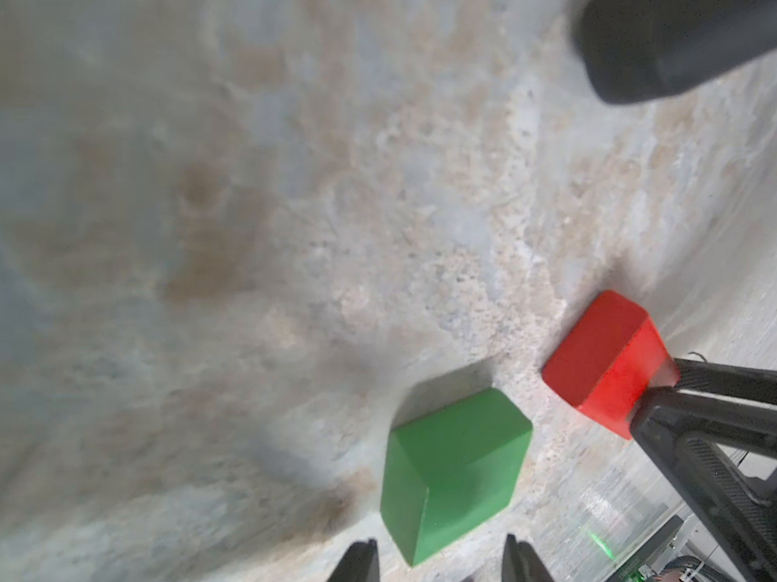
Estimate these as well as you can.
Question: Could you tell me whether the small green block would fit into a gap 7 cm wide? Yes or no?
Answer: Yes

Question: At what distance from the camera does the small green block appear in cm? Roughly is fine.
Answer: 9 cm

